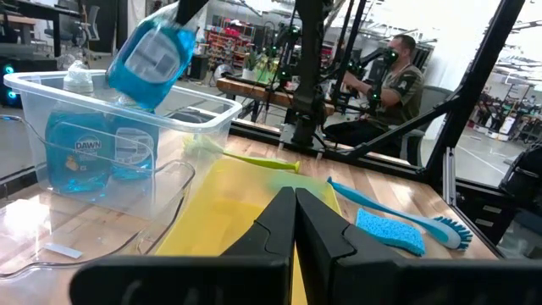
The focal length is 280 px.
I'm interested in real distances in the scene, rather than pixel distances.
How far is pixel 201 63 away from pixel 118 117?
4.045 metres

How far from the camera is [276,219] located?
76 millimetres

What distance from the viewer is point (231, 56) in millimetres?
4096

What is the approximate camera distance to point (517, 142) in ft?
11.604

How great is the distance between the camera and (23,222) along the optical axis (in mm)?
323

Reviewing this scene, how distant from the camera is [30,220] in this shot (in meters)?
0.328

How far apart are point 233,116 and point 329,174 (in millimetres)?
381

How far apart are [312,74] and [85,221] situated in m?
0.547

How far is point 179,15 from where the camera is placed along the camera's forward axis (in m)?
0.333

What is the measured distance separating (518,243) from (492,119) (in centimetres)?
365.1

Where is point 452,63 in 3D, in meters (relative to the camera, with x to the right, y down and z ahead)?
(2.429, -1.229, 3.673)

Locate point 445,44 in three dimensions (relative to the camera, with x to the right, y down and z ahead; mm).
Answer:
(2343, -1504, 3699)

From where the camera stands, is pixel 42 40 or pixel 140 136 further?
pixel 42 40

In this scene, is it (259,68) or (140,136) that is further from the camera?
(259,68)

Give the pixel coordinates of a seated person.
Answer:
[396, 80]

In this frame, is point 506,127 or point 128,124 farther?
point 506,127

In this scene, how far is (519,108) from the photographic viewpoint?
3.467m

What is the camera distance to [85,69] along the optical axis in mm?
353
